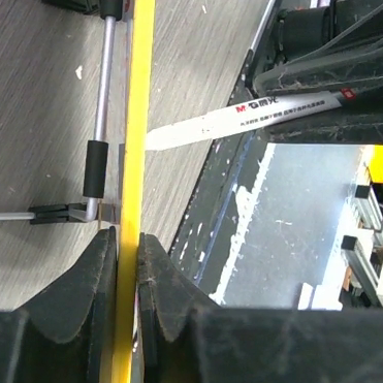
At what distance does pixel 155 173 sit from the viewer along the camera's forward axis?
422 millimetres

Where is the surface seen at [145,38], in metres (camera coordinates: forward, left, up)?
(0.124, 0.013, 0.043)

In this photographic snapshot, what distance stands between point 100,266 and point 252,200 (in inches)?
19.24

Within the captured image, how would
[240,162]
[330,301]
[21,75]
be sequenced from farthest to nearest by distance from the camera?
1. [330,301]
2. [240,162]
3. [21,75]

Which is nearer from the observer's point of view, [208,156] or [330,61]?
[330,61]

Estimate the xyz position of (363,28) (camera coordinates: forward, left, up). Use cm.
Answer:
(17.2, -6.3, 6.0)

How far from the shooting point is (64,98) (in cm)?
32.3

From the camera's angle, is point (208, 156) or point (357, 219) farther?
point (357, 219)

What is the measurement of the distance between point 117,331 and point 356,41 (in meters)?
0.13

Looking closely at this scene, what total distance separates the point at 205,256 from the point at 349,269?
0.59 metres

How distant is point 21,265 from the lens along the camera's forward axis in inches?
12.12

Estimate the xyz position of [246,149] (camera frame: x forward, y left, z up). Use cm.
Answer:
(55.8, -6.4, 5.2)

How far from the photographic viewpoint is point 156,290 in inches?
3.66

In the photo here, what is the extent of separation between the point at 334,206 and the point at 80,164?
0.62 metres

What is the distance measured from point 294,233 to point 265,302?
123 millimetres

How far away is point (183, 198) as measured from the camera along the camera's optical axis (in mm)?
465

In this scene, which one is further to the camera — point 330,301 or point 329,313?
point 330,301

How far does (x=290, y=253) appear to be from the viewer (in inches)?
28.01

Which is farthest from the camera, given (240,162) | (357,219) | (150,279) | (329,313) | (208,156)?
(357,219)

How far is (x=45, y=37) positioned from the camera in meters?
0.30

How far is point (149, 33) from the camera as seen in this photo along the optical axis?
4.91 inches

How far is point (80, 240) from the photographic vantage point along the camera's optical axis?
35.2 centimetres

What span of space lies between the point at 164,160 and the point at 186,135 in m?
0.27
